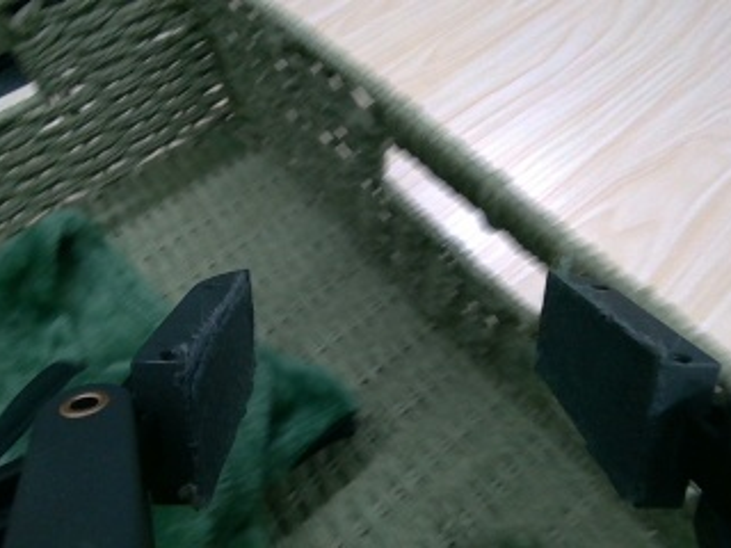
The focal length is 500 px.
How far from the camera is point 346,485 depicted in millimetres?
213

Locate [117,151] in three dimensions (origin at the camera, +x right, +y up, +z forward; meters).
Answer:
(-0.145, 0.072, 0.286)

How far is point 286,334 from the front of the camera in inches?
9.74

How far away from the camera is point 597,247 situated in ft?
0.894

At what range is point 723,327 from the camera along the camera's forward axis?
24.9cm

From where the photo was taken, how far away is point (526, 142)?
31.2cm

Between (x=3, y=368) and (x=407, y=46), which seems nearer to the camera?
(x=3, y=368)

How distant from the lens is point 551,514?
207 mm

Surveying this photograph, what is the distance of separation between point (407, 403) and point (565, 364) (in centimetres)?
14.5

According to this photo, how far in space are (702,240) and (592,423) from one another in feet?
0.797

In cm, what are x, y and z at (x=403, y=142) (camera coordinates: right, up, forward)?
(1.3, 4.5, 16.9)

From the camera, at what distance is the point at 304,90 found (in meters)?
0.209

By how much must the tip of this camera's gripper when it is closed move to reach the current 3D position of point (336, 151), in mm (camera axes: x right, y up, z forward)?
(-20, 63, 110)

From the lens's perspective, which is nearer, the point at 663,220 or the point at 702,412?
the point at 702,412

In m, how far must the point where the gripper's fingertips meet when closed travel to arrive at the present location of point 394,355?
0.132

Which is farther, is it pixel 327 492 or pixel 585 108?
pixel 585 108

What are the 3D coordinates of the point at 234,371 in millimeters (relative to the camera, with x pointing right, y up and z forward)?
(-23, -17, 87)

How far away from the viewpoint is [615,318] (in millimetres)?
80

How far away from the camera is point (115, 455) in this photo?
0.057 meters

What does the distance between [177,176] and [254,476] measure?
0.197m

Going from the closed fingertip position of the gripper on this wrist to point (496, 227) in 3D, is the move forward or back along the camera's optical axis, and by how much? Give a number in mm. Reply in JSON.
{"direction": "forward", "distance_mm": 39}

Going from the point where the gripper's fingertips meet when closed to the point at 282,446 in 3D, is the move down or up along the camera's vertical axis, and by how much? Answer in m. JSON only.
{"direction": "down", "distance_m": 0.056}

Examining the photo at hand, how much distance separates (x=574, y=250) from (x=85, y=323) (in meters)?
0.222

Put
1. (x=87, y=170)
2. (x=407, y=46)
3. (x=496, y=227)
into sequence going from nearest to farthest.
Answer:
1. (x=496, y=227)
2. (x=87, y=170)
3. (x=407, y=46)

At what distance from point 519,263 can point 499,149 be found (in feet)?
0.271

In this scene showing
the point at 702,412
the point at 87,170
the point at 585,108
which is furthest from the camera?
the point at 585,108

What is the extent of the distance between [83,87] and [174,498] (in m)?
0.248
